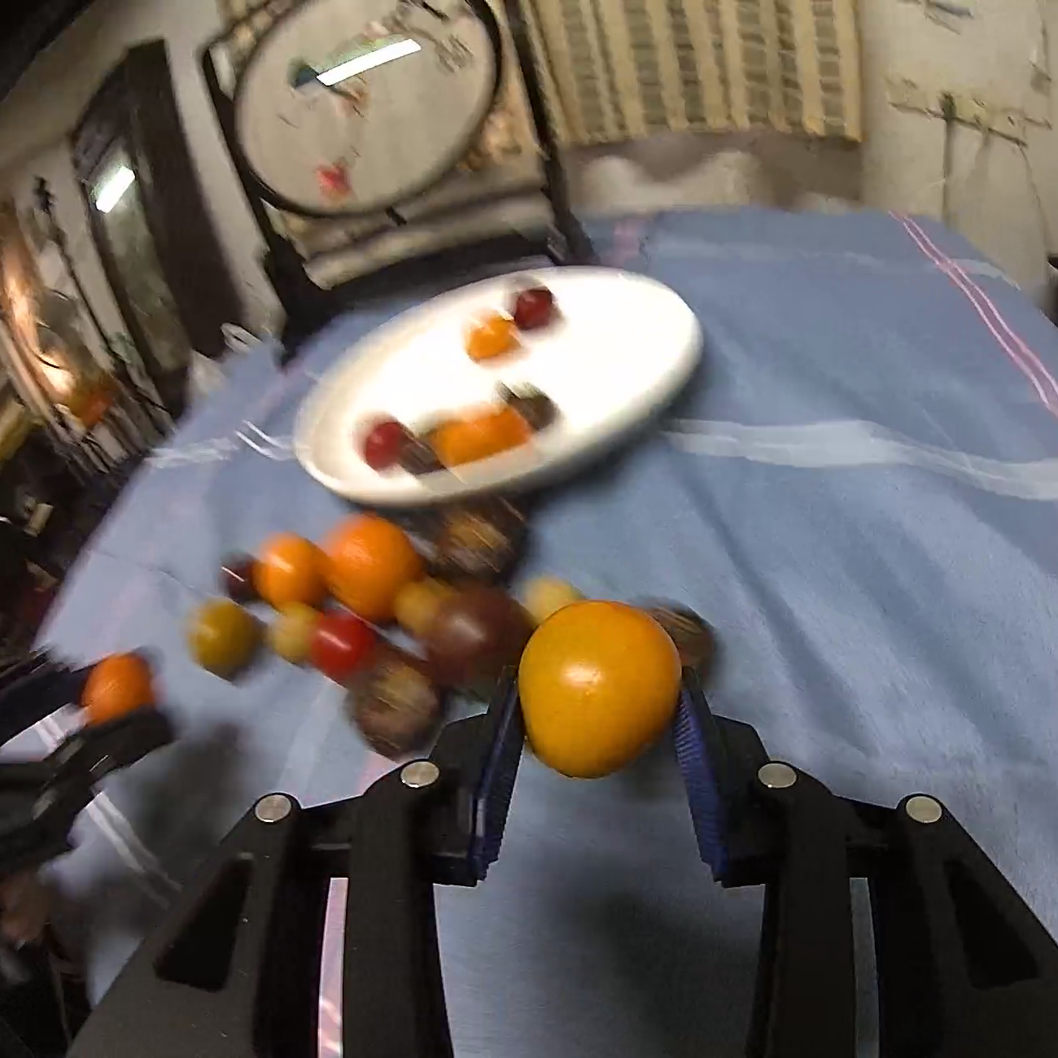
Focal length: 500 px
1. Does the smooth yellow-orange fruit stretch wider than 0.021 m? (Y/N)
Y.
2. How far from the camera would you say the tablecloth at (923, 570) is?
About 0.173 m.
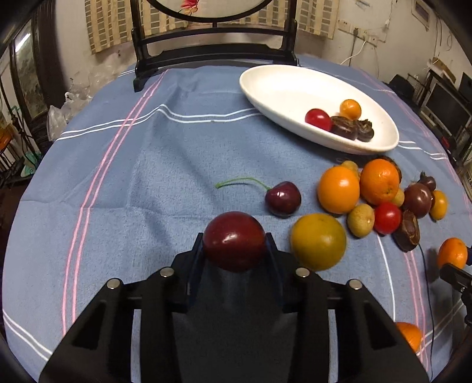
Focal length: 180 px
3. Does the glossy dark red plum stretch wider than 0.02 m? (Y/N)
Y.
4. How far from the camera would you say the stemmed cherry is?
About 0.123 m.
